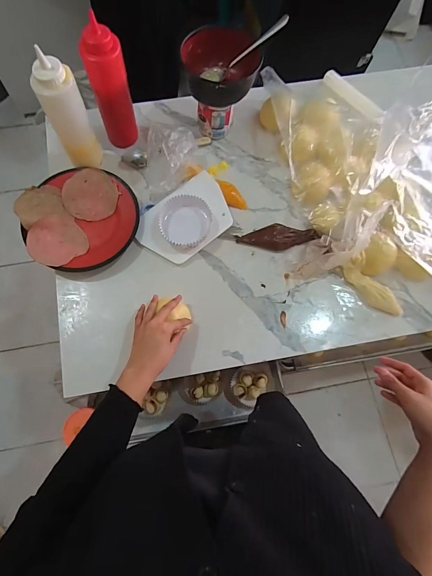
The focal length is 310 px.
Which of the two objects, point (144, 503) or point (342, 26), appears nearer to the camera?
point (144, 503)

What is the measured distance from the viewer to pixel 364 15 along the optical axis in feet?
4.180

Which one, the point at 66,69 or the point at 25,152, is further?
the point at 25,152

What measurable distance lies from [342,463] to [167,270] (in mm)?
1210

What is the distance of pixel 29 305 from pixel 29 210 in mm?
985

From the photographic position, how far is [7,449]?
1144mm

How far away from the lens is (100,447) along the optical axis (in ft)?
1.222

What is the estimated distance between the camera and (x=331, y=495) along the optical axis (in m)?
0.229

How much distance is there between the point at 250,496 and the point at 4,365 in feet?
4.500

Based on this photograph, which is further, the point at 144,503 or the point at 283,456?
the point at 283,456

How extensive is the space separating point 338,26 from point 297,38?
165mm

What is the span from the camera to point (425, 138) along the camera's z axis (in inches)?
24.84

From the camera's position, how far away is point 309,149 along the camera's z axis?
627 millimetres

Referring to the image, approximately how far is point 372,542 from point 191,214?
514mm

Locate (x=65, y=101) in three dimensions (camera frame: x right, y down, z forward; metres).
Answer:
(-0.238, -0.293, 0.478)

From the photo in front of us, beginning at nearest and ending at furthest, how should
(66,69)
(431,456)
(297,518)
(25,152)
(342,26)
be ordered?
(297,518), (431,456), (66,69), (342,26), (25,152)

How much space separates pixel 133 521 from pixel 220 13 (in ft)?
6.625

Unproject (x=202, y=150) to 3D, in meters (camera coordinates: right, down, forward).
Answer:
(-0.032, -0.292, 0.662)

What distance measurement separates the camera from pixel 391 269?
591mm

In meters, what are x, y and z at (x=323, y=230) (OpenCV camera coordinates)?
(0.192, -0.104, 0.576)

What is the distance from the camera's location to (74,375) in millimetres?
501

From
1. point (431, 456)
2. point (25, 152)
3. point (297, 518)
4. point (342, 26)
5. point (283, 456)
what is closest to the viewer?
point (297, 518)

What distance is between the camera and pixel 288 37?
1.255m
